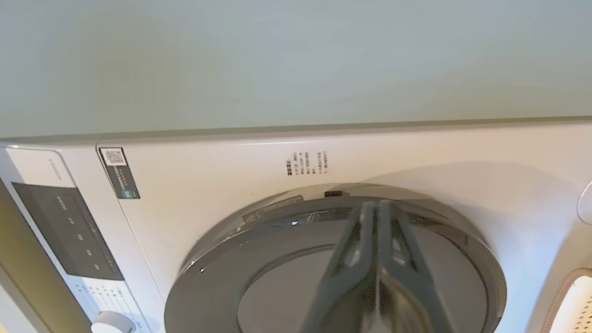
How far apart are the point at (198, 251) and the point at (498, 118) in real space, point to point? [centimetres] 38.1 cm
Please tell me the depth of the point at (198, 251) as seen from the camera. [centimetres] 49.8 cm
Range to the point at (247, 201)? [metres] 0.471 m
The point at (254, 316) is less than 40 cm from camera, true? no
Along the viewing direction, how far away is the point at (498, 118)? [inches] 15.9 in
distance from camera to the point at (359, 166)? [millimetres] 442 mm
